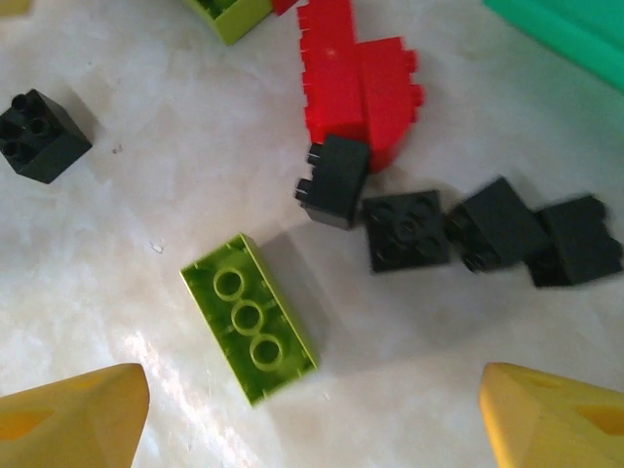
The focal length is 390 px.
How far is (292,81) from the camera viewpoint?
19.3 centimetres

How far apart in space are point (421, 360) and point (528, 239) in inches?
2.68

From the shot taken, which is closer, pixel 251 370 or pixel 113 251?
pixel 251 370

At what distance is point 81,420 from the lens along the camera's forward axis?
6.8 cm

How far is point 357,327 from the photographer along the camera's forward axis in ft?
0.569

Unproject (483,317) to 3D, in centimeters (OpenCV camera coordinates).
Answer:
(7.5, 3.5, 16.8)

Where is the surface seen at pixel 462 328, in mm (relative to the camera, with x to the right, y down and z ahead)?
(66, 40, 169)

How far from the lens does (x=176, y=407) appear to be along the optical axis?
0.177 m

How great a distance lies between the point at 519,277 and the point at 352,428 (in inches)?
3.91

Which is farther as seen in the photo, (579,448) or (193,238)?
(193,238)

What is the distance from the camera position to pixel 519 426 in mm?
78

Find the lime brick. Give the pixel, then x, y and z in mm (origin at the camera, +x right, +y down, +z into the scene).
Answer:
[249,317], at (-27, 34, 165)

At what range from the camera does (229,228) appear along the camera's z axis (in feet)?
0.610

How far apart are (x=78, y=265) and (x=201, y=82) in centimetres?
11.2

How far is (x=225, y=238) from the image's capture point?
18.5cm

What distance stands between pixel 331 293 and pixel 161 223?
0.091 metres

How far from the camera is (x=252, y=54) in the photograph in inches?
7.78

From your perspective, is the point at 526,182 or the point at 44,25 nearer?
the point at 526,182
